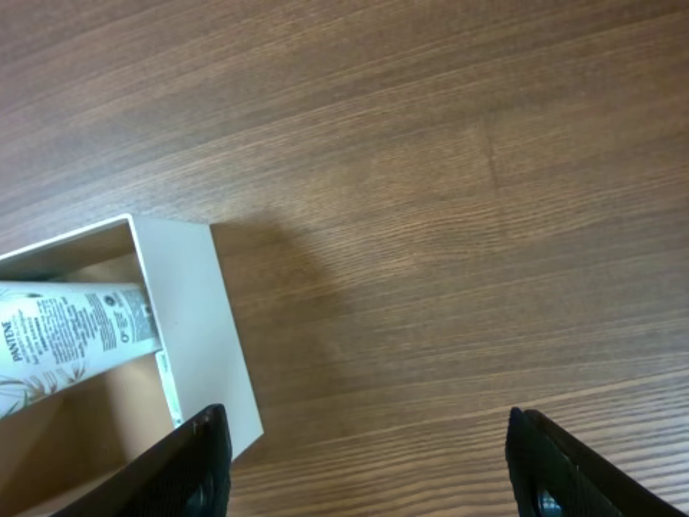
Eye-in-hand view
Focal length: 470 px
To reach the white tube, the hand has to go left.
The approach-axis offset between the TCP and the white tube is 12.6 cm.
